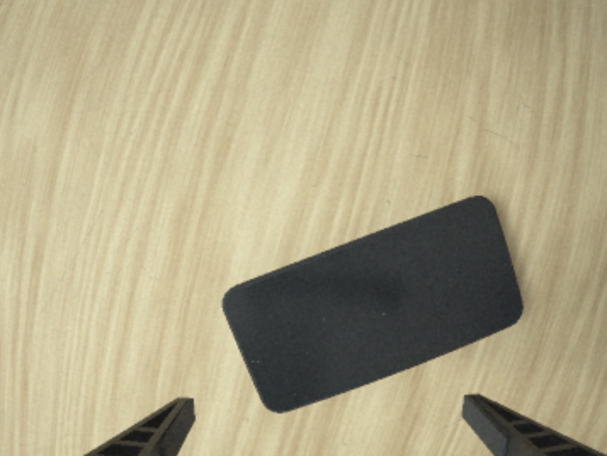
So how far away from us is pixel column 14, row 392 in this picture, in inches? Just the number.
8
Determine whether pixel column 73, row 342 is located at a distance greater than 3 inches from the camera. True or false?
True.
I need to know if pixel column 116, row 85 is closer than 4 inches to the camera. True or false?
False.
